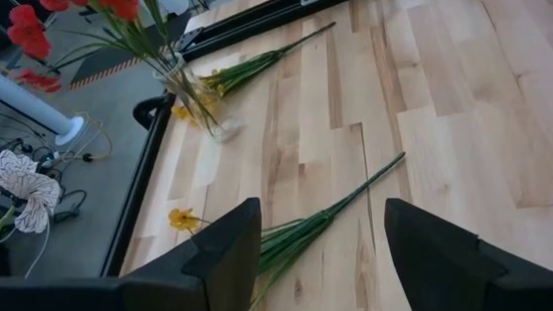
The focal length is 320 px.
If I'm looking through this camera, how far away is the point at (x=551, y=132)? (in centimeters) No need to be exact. 30
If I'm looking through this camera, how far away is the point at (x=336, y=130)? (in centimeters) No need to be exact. 42
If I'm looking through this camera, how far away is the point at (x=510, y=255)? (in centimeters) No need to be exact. 6
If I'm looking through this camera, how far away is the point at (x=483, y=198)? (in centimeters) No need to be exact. 29
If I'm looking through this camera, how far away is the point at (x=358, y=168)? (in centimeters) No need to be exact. 38
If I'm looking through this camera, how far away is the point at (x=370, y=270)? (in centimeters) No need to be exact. 31
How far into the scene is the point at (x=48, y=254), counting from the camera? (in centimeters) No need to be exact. 200
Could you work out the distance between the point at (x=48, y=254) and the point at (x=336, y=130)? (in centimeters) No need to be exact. 223
